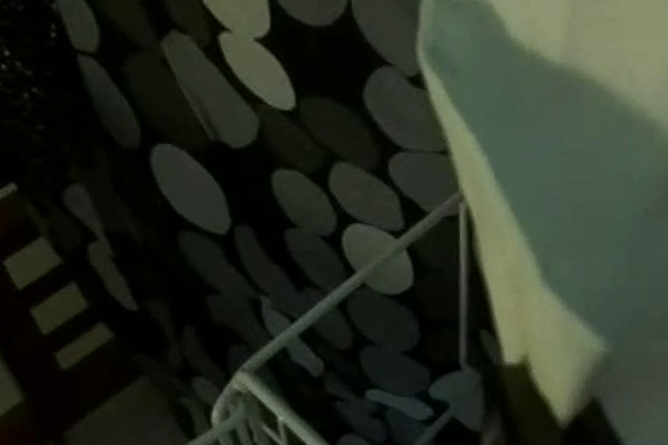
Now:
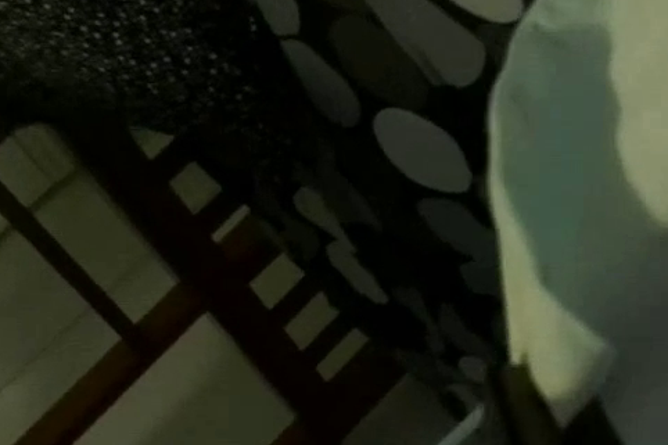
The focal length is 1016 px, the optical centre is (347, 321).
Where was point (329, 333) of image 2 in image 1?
[75, 323]
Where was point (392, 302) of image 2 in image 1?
[142, 311]
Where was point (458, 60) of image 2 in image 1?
[234, 124]
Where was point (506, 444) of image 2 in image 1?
on the gripper
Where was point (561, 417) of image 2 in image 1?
on the gripper
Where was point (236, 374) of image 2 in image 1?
out of view
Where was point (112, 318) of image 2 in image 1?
out of view
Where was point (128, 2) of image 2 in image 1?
out of view
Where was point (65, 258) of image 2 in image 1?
out of view
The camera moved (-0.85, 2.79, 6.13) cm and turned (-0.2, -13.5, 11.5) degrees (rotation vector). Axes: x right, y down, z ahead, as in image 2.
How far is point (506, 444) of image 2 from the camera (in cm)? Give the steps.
In image 1: it moves with the camera, so can't triangulate
Estimated depth: about 14.5 cm
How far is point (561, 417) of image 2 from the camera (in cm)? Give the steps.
In image 1: it moves with the camera, so can't triangulate
Estimated depth: about 14.8 cm
